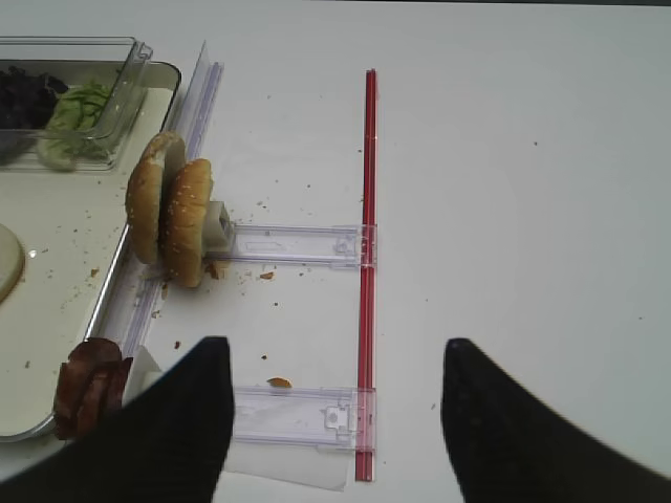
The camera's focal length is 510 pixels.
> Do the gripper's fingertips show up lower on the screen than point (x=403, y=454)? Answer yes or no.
No.
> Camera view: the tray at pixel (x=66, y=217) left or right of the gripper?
Left.
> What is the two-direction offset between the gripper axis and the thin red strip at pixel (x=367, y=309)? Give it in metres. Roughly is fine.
Right 0.02 m, down 0.12 m.
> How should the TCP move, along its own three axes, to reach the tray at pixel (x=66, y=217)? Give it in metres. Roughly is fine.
Left 0.22 m, down 0.07 m, forward 0.31 m.
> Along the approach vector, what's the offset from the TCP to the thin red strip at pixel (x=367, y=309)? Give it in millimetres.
About 232 mm.
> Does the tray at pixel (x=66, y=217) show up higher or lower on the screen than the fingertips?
Higher.
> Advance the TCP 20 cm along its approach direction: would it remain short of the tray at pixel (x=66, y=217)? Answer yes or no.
Yes.
